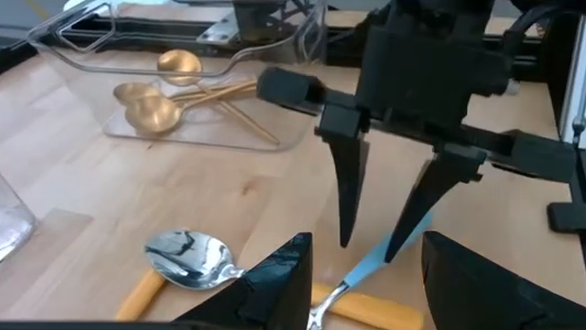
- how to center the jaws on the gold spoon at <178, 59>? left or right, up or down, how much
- 7.5 inches left and 2.2 inches up
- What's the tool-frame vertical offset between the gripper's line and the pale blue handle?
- 3.0 inches down
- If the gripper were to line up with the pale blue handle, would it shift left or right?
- Right
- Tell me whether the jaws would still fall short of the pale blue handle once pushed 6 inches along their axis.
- No
